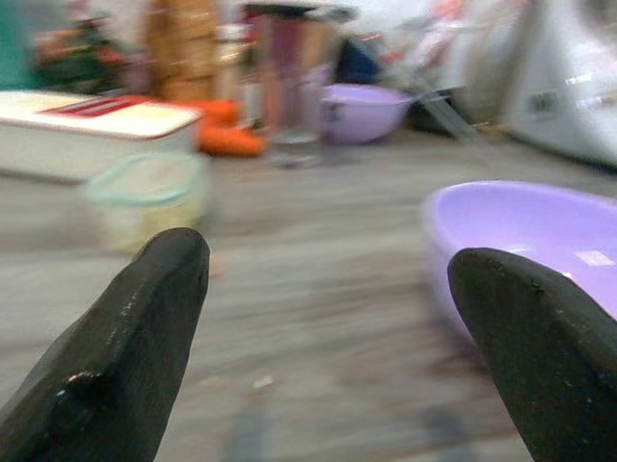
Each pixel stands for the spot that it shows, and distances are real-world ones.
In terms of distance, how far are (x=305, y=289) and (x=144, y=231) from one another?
0.108m

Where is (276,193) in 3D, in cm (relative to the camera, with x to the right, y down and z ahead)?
(-3.4, -3.3, 36.3)

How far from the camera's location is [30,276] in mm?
227

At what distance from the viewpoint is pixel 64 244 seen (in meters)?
0.260

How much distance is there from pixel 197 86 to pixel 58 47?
16.7 centimetres

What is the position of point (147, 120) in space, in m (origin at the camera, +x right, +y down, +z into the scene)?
(-0.145, -0.096, 0.342)

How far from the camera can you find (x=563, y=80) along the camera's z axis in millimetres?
520

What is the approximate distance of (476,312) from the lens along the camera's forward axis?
9.3 centimetres

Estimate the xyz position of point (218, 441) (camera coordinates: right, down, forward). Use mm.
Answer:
(-36, 81, 150)

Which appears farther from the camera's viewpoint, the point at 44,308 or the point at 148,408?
the point at 44,308

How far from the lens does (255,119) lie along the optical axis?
0.541 meters

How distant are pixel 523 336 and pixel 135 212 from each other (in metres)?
0.224

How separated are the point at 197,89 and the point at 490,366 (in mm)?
557

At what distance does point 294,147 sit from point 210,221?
0.529 feet

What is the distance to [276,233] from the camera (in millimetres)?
295

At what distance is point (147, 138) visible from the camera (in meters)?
0.321

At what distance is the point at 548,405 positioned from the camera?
69mm

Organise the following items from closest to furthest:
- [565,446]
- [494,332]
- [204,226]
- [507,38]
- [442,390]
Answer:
[565,446], [494,332], [442,390], [204,226], [507,38]

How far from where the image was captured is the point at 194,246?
0.092 metres

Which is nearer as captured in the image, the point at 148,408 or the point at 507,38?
the point at 148,408

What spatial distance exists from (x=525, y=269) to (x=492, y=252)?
1.3cm

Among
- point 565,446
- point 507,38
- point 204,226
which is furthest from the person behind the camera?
point 507,38

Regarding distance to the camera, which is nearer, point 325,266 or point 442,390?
point 442,390
